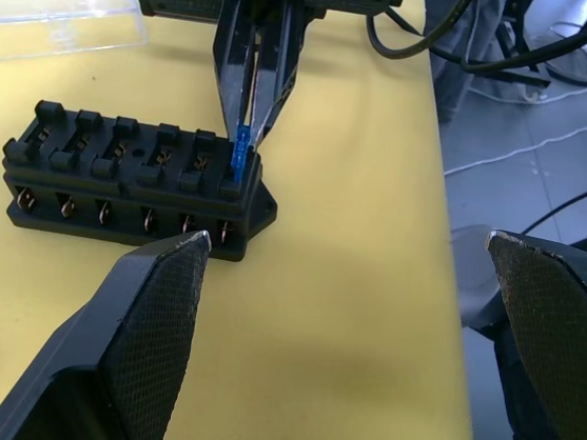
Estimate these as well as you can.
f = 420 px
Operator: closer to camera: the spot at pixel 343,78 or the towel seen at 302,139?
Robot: Not in this picture.
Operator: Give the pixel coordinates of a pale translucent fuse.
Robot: Pale translucent fuse not found.
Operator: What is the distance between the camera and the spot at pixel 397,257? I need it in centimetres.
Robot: Approx. 19.0 centimeters.
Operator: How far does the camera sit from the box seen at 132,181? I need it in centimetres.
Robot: Approx. 15.5 centimeters.
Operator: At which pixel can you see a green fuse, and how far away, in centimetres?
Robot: No green fuse in view.
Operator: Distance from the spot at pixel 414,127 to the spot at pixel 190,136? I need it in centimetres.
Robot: Approx. 14.3 centimeters.
